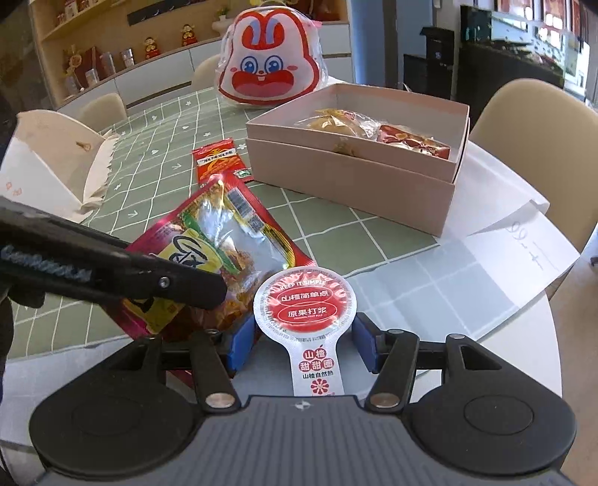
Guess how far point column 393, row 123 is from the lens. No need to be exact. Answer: about 34cm
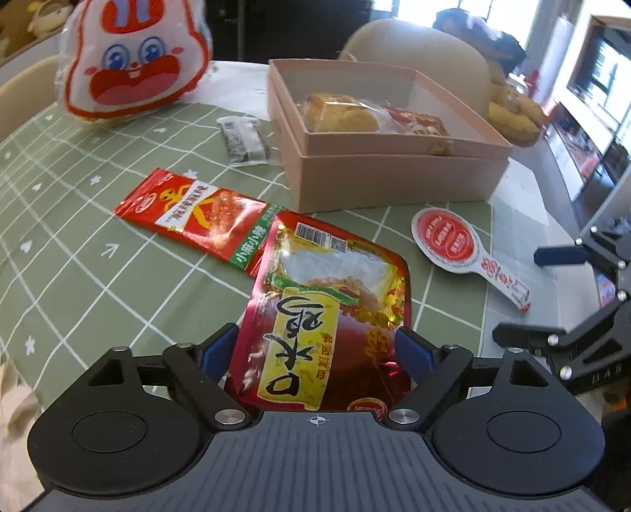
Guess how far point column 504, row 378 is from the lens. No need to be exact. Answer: about 7cm
